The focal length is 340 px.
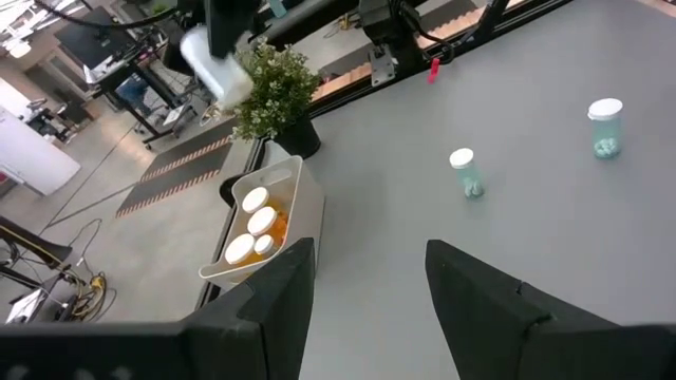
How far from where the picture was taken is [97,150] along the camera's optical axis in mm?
5087

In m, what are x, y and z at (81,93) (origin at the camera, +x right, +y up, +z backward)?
(-3.771, 1.453, -4.922)

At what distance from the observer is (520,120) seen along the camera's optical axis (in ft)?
1.50

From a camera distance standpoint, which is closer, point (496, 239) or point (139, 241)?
point (496, 239)

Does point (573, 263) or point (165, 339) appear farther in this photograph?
point (573, 263)

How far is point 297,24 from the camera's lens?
3.019 ft

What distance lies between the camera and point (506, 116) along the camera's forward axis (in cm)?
47.4

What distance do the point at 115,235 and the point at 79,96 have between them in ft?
10.37

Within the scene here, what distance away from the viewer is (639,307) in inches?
10.43

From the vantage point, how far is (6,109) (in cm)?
437.8

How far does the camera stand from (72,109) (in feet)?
16.21

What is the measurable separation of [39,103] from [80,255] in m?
3.00

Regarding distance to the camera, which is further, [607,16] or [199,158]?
[199,158]

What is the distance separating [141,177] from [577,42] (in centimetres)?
410.7

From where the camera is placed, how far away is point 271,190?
1.868ft

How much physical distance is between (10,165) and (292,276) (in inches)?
234.68

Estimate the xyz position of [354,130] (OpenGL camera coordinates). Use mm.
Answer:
(25, 119, -648)
